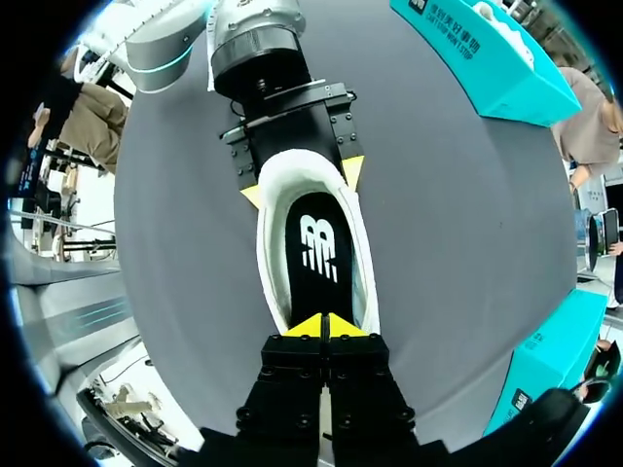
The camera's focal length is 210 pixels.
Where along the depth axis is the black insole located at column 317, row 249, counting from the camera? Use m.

around 0.167 m

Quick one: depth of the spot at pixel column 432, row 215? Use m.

around 0.211 m

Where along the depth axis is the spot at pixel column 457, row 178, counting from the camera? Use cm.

around 20.9 cm

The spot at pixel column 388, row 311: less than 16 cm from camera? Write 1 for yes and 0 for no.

0

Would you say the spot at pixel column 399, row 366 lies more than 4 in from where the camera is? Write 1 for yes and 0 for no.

1

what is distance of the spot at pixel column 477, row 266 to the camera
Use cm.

around 21.0 cm

